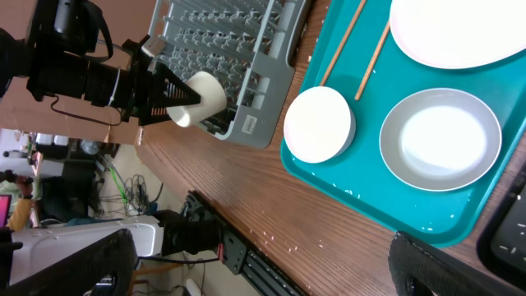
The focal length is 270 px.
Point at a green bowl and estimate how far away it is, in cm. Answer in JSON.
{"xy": [440, 140], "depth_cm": 33.7}
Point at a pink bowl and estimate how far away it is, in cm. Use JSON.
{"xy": [319, 123], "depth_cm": 43.7}
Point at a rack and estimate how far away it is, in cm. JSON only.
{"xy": [230, 41], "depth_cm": 63.1}
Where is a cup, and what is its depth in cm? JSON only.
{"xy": [205, 95], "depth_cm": 45.1}
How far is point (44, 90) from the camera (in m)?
0.334
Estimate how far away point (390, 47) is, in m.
0.394
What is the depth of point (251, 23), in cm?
57.9
